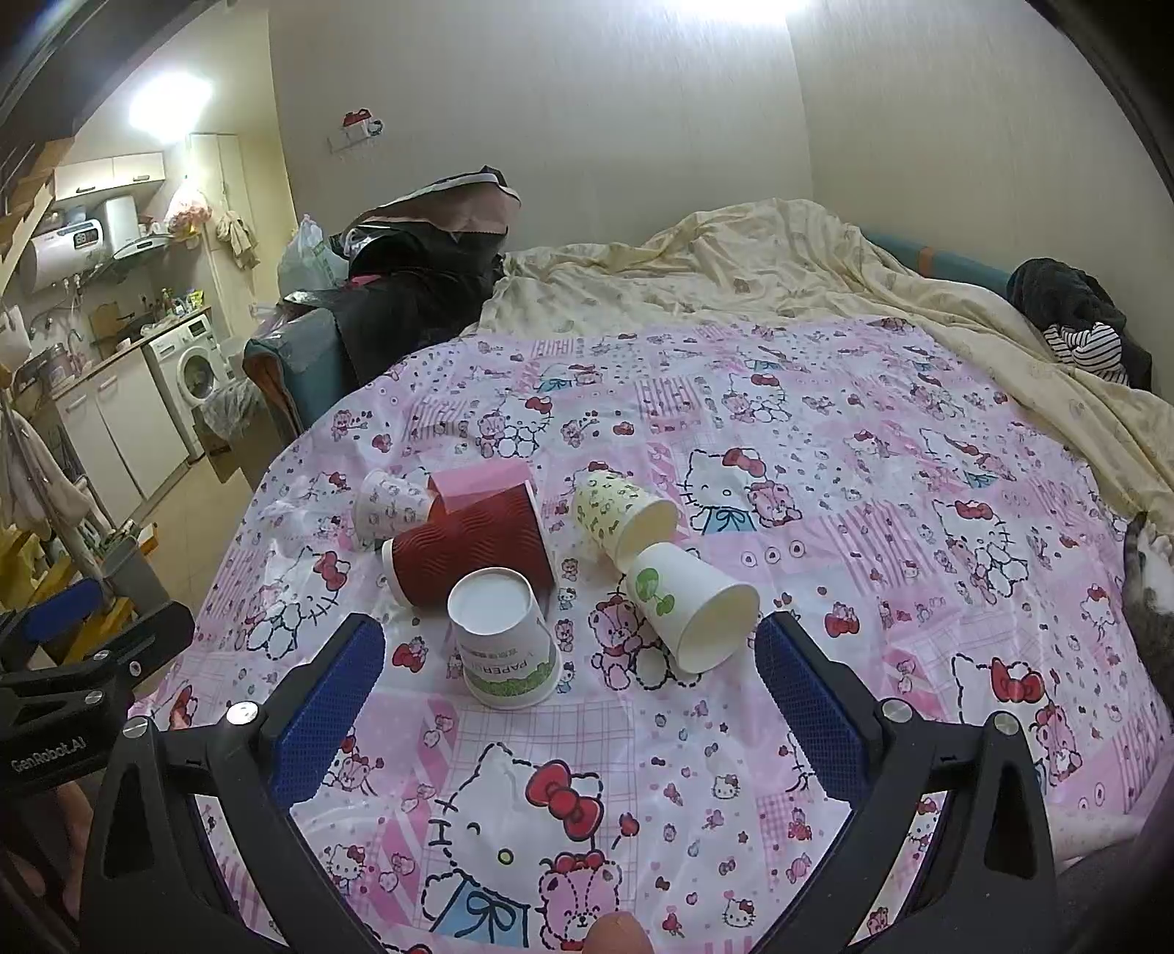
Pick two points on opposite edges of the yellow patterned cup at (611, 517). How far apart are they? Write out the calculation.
True size ≈ 5.7 cm
Edges: (590, 535), (645, 490)
Size in pixels = sqrt((645 - 590)^2 + (535 - 490)^2) = 71 px
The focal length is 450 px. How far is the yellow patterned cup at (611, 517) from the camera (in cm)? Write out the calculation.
Distance from the camera = focal length * true size / size in pixels = 450 * 5.7 / 71 = 36.1 cm
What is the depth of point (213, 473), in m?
1.875
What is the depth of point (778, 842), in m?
0.166
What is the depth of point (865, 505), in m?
0.363
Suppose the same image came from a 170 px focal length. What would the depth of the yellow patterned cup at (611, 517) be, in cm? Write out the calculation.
Distance from the camera = focal length * true size / size in pixels = 170 * 5.7 / 71 = 13.6 cm
